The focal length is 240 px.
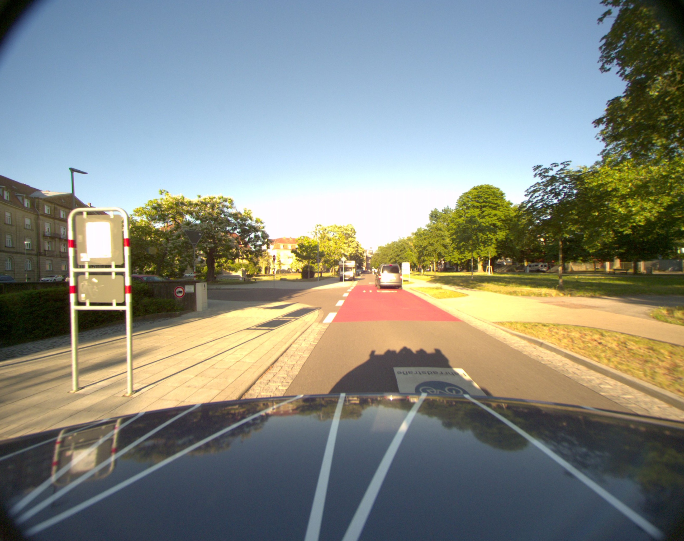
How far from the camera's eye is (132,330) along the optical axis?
660 cm

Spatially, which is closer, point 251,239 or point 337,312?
point 337,312

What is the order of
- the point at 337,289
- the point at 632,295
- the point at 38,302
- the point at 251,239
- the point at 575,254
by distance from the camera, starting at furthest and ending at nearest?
the point at 575,254 > the point at 251,239 > the point at 337,289 > the point at 632,295 > the point at 38,302

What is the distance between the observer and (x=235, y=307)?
33.4 feet

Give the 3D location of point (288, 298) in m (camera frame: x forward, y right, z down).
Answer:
(13.89, -3.20, 1.46)

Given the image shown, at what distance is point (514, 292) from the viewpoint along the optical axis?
13085 mm

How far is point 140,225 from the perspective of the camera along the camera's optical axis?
104ft

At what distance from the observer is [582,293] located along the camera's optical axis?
37.5 ft

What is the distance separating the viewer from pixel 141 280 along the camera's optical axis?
13632 mm

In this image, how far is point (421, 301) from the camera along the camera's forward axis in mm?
11933

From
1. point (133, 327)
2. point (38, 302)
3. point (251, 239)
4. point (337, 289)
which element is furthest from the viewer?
point (251, 239)

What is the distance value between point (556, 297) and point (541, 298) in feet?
1.81

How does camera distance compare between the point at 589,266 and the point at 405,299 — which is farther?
the point at 589,266

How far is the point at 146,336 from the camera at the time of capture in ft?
19.6

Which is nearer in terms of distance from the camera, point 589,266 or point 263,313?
point 263,313

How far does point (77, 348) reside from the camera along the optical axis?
510 cm

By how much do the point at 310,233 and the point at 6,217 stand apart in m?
52.7

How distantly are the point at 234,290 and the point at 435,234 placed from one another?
85.7 feet

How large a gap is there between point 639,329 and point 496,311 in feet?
10.5

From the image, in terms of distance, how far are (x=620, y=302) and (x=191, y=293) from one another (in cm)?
1582

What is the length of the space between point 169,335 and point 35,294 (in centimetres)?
664

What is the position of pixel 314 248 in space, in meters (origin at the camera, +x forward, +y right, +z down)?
(32.20, -3.84, -3.26)

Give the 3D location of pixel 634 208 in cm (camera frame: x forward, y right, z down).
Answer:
(1762, 2138, -471)
